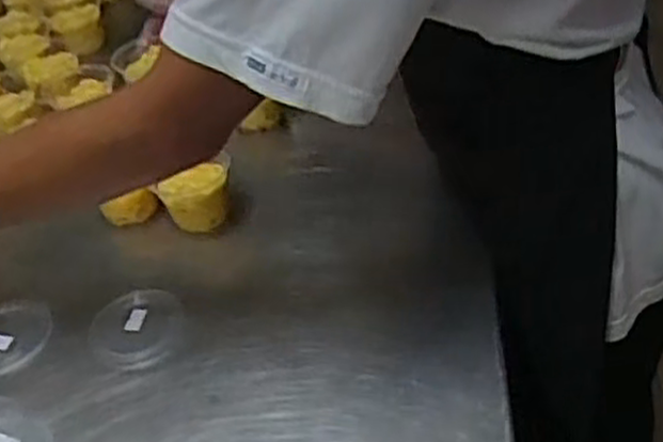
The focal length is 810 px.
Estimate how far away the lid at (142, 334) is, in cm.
62.7
